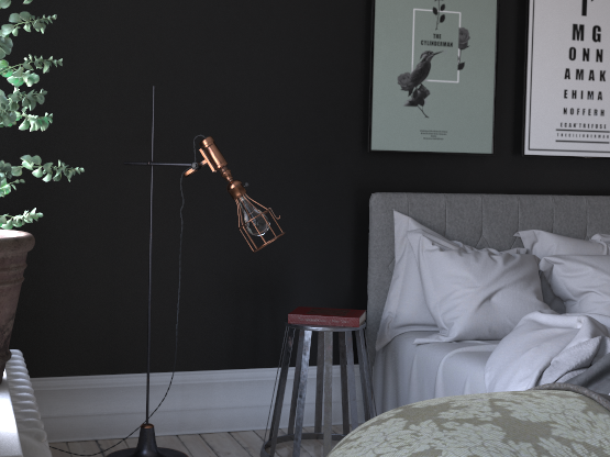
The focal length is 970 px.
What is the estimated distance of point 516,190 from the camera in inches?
227

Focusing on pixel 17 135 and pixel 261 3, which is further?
pixel 261 3

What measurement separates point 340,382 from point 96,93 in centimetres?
207

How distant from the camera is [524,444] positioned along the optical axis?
1084 mm

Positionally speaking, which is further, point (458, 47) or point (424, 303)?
point (458, 47)

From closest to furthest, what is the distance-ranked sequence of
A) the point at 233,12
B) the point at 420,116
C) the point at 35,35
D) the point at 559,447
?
the point at 559,447
the point at 35,35
the point at 233,12
the point at 420,116

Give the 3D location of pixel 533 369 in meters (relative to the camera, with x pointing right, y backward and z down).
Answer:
(0.91, -3.95, 0.56)

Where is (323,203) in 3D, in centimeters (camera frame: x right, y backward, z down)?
(10, -538, -14)

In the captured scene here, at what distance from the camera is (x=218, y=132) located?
203 inches

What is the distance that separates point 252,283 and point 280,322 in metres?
0.27

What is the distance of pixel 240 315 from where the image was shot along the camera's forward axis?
526 centimetres

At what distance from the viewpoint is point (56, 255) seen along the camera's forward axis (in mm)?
4913

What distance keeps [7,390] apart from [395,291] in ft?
10.8

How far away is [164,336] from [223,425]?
58cm

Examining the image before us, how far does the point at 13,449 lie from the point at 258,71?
146 inches

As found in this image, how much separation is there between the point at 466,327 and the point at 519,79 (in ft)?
5.62

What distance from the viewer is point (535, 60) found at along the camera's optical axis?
5.71 meters

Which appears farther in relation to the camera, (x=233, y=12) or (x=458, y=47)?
(x=458, y=47)

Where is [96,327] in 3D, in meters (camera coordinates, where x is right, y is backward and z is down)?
(-1.08, -5.00, 0.51)

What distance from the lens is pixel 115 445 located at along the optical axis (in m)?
4.60

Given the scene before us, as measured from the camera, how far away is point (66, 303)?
495cm

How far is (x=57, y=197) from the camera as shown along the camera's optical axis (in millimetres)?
4895

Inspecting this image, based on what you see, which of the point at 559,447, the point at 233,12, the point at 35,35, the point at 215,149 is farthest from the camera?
the point at 233,12
